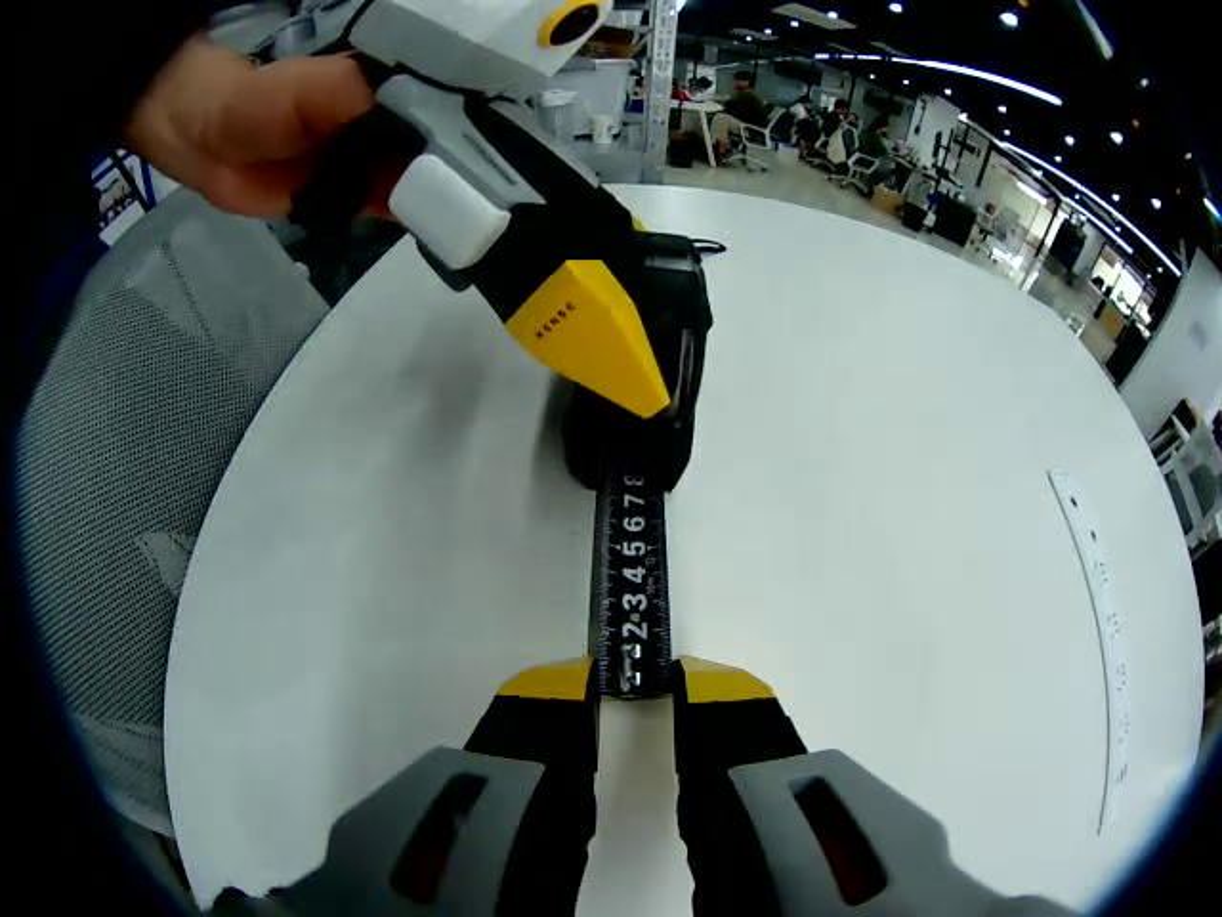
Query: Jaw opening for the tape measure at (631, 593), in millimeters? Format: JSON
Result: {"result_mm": 24}
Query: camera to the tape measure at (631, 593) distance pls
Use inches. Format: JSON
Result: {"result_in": 4.8}
